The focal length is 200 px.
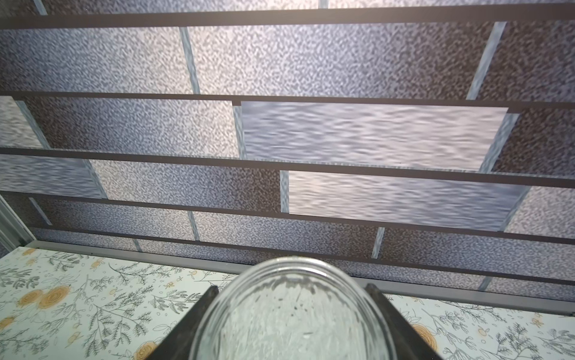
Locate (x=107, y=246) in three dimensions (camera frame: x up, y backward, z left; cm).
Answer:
(-14.0, -46.7, 42.5)

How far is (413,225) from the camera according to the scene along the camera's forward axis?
34.0cm

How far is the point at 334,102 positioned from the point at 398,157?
119 millimetres

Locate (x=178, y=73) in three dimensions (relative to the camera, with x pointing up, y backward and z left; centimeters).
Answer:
(13.8, -27.6, 15.4)

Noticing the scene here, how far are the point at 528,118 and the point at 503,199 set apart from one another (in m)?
0.113

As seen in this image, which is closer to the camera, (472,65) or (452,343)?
(472,65)

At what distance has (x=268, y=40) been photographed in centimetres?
24.6

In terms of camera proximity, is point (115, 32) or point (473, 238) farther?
point (473, 238)

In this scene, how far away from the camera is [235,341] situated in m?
0.065

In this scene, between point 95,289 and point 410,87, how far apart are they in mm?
591

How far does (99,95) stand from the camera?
302 millimetres

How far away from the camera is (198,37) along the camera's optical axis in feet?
0.830

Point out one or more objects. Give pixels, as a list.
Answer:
- clear ribbed glass vase (292,315)

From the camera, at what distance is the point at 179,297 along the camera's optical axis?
13.86 inches

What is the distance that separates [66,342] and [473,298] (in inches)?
26.29

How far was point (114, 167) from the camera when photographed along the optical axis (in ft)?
1.188

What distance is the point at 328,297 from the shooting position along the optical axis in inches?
3.15

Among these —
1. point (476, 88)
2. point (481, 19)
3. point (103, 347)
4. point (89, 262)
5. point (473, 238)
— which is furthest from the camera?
point (89, 262)
